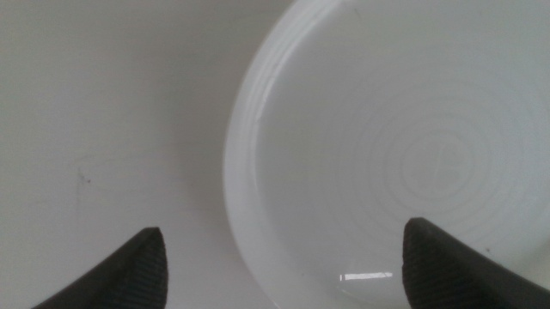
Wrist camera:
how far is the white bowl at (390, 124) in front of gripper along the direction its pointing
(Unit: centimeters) 6.1 cm
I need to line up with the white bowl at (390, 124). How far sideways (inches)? 1.8 in right
